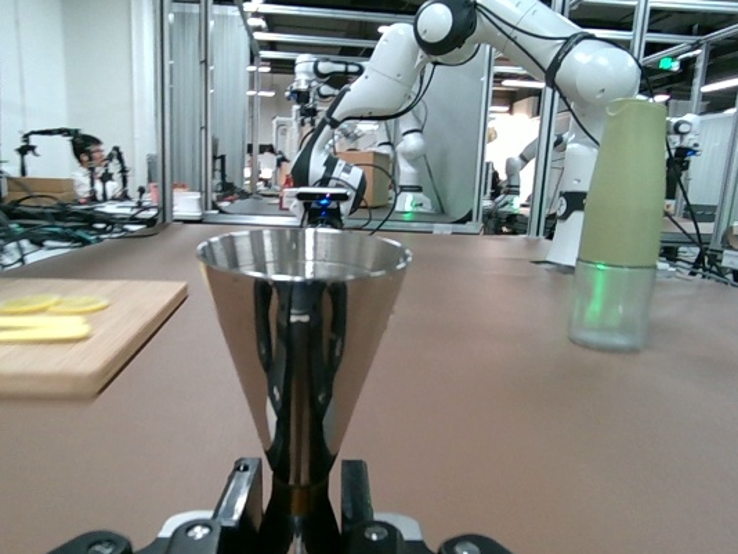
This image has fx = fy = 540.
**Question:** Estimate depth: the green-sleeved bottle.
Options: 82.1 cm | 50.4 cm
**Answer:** 50.4 cm

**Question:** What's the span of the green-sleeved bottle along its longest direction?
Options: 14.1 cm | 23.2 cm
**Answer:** 23.2 cm

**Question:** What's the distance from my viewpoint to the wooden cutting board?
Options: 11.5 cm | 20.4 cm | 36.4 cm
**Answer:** 36.4 cm

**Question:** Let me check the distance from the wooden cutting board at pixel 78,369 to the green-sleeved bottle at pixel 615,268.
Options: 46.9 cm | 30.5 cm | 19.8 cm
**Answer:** 46.9 cm

